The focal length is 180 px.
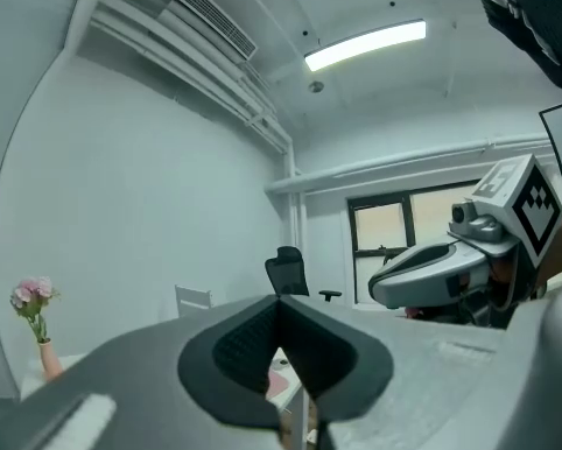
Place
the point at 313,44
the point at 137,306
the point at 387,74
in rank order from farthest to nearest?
the point at 387,74, the point at 313,44, the point at 137,306

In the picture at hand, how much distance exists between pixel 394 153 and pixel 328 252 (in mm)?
1773

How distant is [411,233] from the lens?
2.244 metres

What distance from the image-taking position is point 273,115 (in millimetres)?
2298

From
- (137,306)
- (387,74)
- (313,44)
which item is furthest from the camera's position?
(387,74)

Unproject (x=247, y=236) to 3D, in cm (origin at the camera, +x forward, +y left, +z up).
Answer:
(231.1, 43.8, -15.0)

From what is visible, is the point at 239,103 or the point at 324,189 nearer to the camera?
the point at 239,103

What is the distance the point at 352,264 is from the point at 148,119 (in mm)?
3106

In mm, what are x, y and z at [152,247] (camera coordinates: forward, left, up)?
(1265, 1060, -208)

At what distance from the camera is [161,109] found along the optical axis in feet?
4.458

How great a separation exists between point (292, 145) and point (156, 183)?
2.255 metres

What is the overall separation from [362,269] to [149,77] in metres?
3.687

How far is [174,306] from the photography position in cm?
135.5

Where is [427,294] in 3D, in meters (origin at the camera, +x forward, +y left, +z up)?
(0.112, -0.113, -0.056)

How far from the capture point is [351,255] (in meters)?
2.573

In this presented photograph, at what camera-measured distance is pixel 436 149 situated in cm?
153.4

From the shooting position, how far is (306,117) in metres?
2.891

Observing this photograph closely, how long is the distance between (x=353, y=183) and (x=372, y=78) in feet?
5.395

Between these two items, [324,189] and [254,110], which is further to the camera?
[324,189]

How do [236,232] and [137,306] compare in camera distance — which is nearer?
[137,306]

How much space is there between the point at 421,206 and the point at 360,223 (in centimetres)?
94.7

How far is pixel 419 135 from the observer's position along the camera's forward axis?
6.369 ft

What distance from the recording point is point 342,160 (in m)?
2.513
